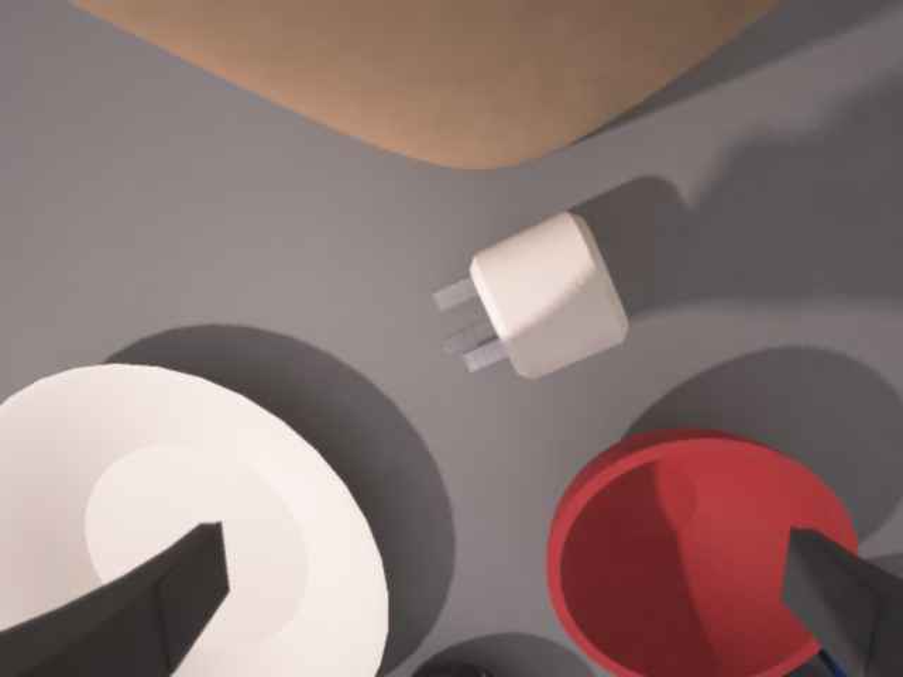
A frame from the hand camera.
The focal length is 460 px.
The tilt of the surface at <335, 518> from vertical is 60 degrees.
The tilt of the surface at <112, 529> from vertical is 90 degrees.
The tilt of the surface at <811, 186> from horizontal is 0 degrees.
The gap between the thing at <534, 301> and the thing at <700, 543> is 2.6 cm.
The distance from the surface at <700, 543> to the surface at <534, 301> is 10.9 cm.
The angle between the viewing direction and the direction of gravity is 14 degrees.
